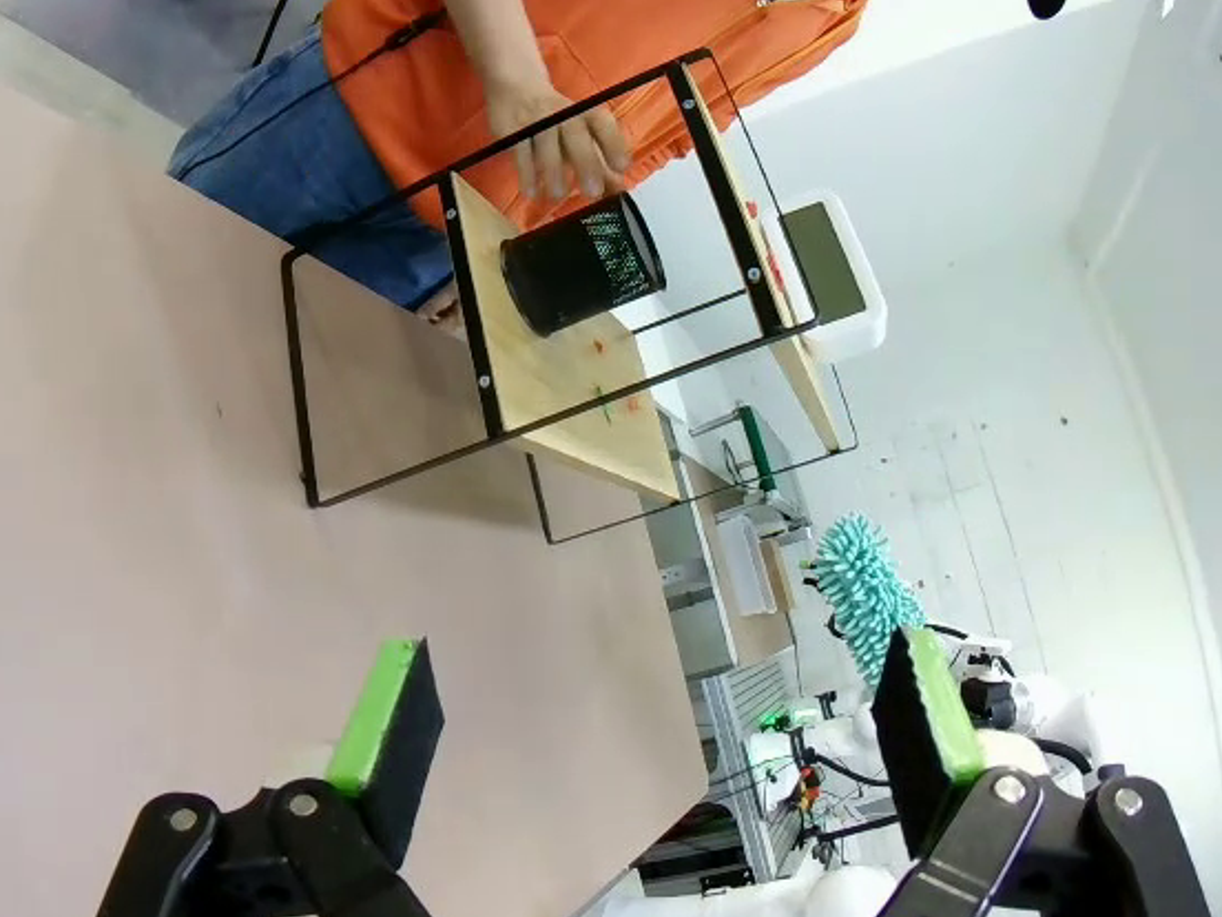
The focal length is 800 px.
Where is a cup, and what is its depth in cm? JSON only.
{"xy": [581, 264], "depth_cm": 60.3}
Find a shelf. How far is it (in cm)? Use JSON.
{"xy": [512, 362], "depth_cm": 55.7}
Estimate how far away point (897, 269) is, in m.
3.924
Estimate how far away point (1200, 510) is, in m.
3.078
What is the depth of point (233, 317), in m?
0.567
